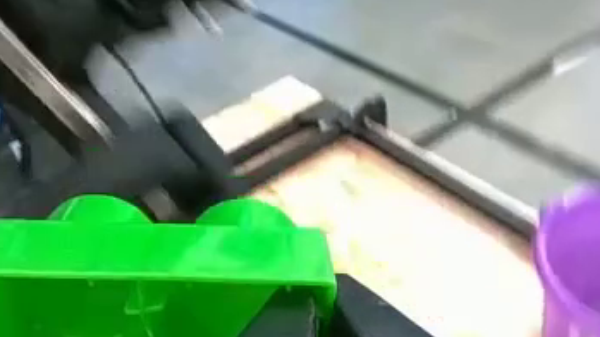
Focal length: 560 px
Taking depth into account, pixel <530, 165> and pixel <578, 336> are 1.660 m apart.
Of pixel <368, 140> and pixel <461, 117>, the camera is closer to pixel <368, 140>.
Straight-line distance, pixel <165, 281> to pixel <368, 140>: 0.695 m.
Relative to the camera, pixel <165, 281> sits at a depth of 0.089 m.
Relative to the camera, pixel <578, 336> sits at a depth of 0.405 m.
From the lens, pixel <530, 165> is about 1.954 m away.
